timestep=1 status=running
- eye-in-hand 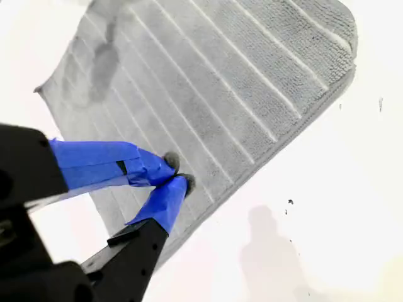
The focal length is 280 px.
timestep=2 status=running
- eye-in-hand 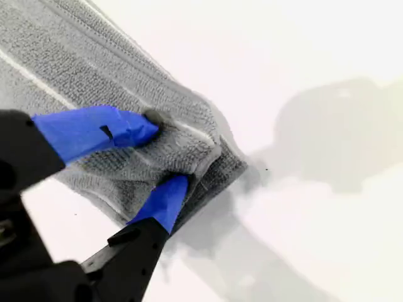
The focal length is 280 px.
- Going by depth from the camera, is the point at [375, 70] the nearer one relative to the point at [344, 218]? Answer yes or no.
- yes
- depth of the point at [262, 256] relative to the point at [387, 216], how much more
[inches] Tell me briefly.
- It's 1.3 in farther away.
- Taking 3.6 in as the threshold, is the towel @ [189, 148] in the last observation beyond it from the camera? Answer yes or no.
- yes
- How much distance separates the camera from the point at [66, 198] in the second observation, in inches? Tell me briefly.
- 7.9 in from the camera.
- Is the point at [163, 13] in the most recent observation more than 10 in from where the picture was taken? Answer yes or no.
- no
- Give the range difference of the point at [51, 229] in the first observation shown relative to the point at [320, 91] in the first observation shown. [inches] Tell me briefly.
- By about 6.9 in.
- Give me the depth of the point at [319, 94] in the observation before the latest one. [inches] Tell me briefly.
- Roughly 7.8 in.
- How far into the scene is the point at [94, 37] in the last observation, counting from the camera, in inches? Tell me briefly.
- 6.4 in from the camera.
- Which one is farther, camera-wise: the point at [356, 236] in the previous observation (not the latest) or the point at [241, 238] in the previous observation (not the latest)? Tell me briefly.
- I'd go with the point at [241, 238] in the previous observation (not the latest).
